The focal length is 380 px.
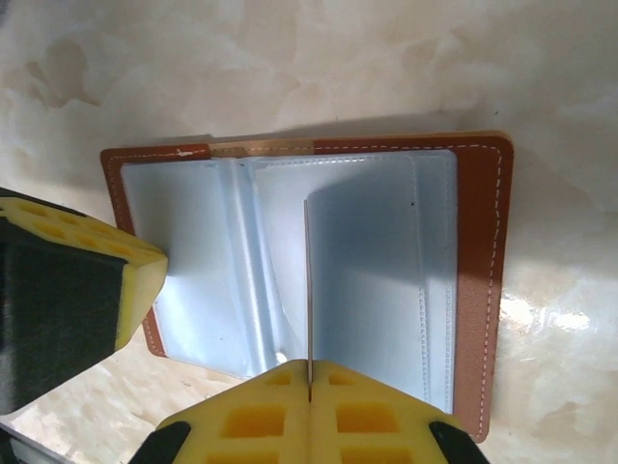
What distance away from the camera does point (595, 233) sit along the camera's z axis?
10.4 cm

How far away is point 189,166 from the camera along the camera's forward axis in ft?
0.47

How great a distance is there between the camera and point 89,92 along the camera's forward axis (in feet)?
0.53

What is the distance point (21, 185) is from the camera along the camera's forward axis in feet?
0.67

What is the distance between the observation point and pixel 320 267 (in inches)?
5.35

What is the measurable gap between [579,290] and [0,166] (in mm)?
271

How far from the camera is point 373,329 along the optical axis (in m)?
0.14

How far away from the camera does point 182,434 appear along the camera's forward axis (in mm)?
60

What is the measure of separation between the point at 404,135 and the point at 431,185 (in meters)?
0.02

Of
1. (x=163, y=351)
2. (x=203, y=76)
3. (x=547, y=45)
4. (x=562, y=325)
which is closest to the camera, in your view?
(x=547, y=45)

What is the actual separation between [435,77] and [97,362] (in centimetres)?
14.4

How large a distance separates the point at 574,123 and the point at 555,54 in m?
0.02

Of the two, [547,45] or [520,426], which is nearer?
[547,45]

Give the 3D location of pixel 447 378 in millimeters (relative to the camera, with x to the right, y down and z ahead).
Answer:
(48, 49, 131)

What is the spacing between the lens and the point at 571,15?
91 millimetres

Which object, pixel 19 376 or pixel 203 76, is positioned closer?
pixel 19 376

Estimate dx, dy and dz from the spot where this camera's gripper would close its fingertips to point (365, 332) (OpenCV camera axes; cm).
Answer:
(2.0, -0.1, 4.3)

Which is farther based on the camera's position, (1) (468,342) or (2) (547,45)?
(1) (468,342)

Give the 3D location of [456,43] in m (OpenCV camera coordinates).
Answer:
(0.040, -0.052, 0.102)

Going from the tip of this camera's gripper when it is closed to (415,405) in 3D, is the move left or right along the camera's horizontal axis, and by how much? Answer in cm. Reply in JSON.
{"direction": "right", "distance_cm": 1.9}

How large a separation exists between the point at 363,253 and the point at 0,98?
196 millimetres

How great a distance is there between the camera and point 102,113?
163 mm

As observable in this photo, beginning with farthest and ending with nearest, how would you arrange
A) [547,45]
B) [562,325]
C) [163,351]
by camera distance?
[163,351] > [562,325] > [547,45]

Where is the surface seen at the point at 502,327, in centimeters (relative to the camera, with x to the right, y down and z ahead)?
(6.3, 3.0, 12.3)

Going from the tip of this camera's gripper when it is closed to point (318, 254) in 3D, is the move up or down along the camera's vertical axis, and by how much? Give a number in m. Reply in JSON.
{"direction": "up", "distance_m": 0.029}

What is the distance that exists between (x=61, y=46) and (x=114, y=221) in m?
0.08

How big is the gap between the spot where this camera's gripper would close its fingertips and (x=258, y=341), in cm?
6.5
